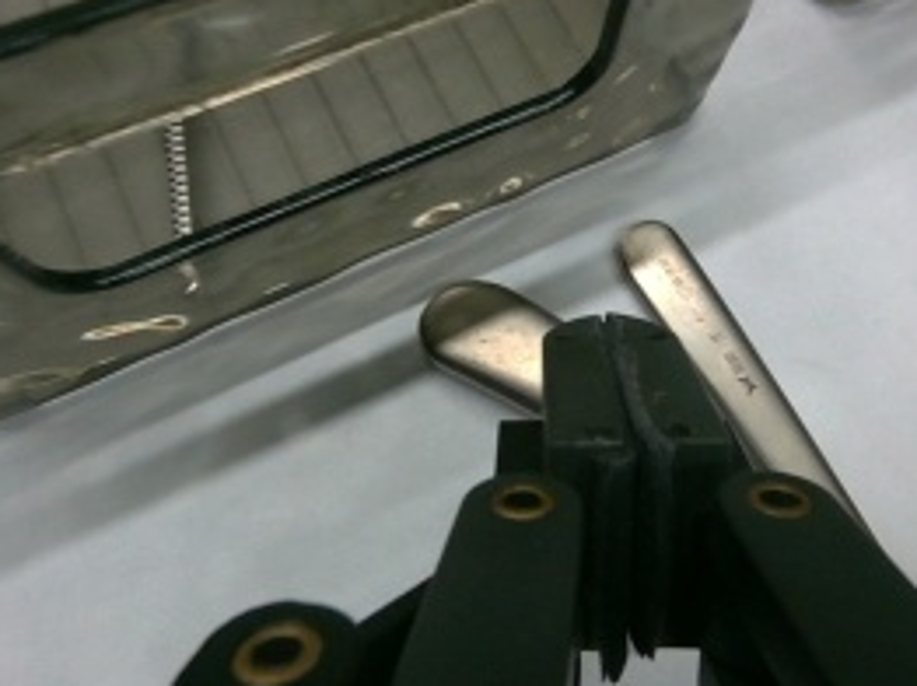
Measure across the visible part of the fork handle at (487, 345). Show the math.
True span ≈ 1.8 cm
Opposite edges: (470, 381), (513, 293)
Span in pixels = √((513 - 470)² + (381 - 293)²) = 98 px
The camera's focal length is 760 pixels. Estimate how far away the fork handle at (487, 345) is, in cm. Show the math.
Depth = focal length × true span / span in pixels = 760 × 1.8 / 98 = 14.0 cm
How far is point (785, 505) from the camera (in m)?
0.070
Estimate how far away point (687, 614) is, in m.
0.075
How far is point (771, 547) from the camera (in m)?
0.063
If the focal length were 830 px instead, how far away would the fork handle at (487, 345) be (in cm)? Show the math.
Depth = focal length × true span / span in pixels = 830 × 1.8 / 98 = 15.2 cm
